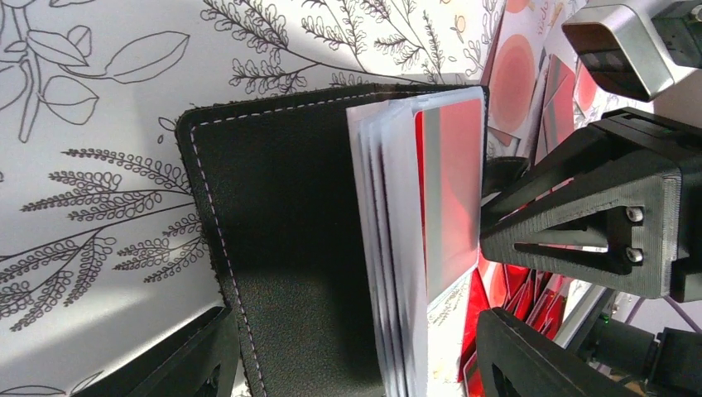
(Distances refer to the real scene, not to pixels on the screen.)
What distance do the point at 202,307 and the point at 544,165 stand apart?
0.568 ft

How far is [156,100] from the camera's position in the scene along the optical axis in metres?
0.085

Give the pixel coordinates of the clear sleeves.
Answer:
[388,248]

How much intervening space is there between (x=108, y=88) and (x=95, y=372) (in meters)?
0.069

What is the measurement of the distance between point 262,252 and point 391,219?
38 mm

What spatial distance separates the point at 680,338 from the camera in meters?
0.422

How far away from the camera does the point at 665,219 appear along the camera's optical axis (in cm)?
14.1

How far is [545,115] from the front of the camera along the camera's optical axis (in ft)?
0.778

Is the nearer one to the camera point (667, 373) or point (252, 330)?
point (252, 330)

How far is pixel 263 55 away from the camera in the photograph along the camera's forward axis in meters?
0.100

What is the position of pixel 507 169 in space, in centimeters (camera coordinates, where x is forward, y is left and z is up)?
(20.4, -8.8, 1.6)

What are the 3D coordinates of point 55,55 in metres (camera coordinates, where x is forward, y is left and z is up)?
(0.071, 0.060, 0.028)

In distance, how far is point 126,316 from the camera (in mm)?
90

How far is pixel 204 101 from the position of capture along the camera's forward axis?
3.62 inches

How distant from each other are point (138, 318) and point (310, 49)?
9.0 centimetres

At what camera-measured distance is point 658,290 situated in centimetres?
15.6

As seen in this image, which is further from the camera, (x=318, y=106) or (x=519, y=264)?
(x=519, y=264)

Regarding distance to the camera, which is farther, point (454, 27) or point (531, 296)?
point (531, 296)
